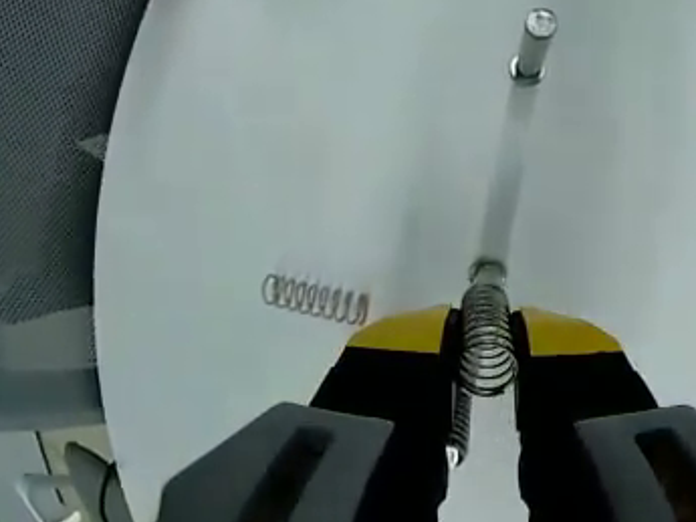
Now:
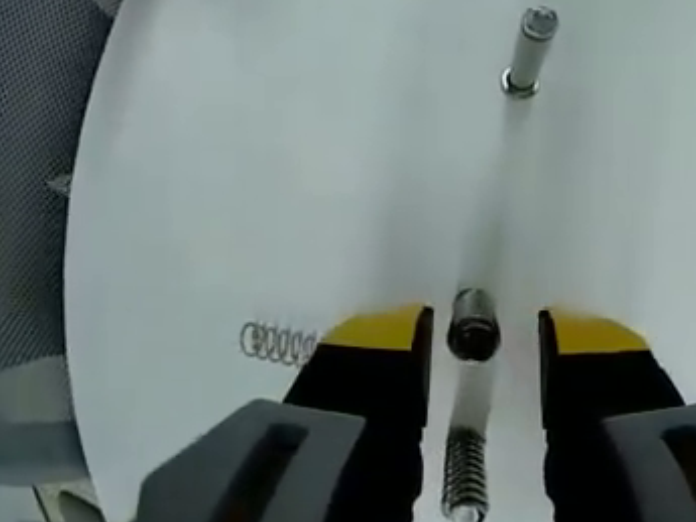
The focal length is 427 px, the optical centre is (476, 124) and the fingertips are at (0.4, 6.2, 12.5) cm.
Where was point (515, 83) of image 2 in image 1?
[522, 71]
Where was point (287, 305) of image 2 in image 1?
[307, 262]
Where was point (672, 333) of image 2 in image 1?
[658, 328]
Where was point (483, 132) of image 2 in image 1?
[491, 115]
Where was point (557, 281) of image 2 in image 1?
[557, 268]
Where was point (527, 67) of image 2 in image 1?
[533, 57]
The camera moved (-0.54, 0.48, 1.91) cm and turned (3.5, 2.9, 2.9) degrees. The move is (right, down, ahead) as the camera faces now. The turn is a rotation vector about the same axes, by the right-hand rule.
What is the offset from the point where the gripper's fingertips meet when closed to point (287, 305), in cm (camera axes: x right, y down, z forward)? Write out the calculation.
In image 1: (307, 262)
Lens distortion: too large to triangulate
Depth ≈ 16.1 cm
Right of the camera ≈ -8.3 cm
Down from the camera ≈ 7.9 cm
Offset = (right, down, depth) - fingertips = (-8.3, 7.9, 16.1) - (0.4, 6.2, 12.5) = (-8.7, 1.7, 3.6) cm
Between the fingers? no
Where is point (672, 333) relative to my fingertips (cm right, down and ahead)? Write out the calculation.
In image 1: (658, 328)
Lens distortion: too large to triangulate
Depth ≈ 16.1 cm
Right of the camera ≈ 8.8 cm
Down from the camera ≈ 9.4 cm
Offset = (right, down, depth) - fingertips = (8.8, 9.4, 16.1) - (0.4, 6.2, 12.5) = (8.4, 3.2, 3.6) cm
Between the fingers? no
